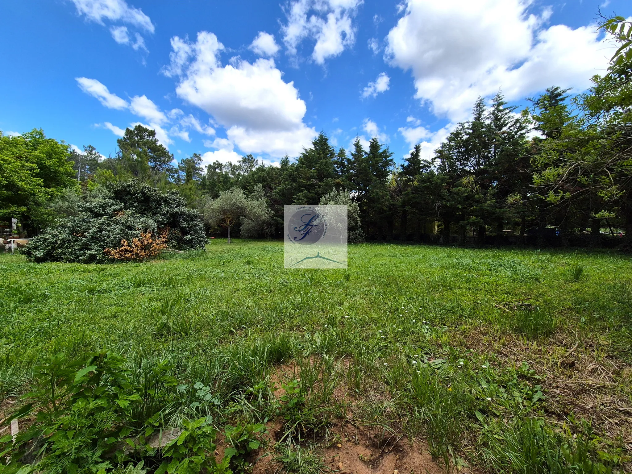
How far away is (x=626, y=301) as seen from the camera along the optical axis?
3562 mm

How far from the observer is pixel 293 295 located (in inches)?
164

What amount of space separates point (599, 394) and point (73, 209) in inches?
904

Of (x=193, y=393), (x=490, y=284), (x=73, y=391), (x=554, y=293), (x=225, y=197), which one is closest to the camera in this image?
(x=73, y=391)

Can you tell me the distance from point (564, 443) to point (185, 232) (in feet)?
43.5

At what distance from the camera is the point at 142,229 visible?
888 cm

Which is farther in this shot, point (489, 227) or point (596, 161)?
point (489, 227)

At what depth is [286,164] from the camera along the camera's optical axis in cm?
2641

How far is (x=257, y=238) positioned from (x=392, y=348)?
76.6 ft

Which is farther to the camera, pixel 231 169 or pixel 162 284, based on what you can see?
pixel 231 169

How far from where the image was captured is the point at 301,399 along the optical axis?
1639mm

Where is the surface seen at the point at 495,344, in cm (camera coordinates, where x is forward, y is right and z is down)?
(252, 197, 118)

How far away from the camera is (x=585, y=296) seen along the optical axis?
3.91 m

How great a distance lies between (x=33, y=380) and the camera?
1822 mm

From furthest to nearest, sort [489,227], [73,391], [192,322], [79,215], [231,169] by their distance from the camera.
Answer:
[231,169]
[489,227]
[79,215]
[192,322]
[73,391]

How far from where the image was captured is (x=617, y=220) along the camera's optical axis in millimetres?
13617

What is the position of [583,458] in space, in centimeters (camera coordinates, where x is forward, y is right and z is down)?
(116, 135, 112)

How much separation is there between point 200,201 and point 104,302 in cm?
2212

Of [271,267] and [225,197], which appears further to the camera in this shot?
[225,197]

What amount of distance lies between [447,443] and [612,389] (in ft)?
5.29

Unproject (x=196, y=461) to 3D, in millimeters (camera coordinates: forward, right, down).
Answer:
(1077, -561, 1053)

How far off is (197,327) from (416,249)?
1249cm

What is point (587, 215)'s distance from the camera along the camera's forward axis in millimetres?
13172
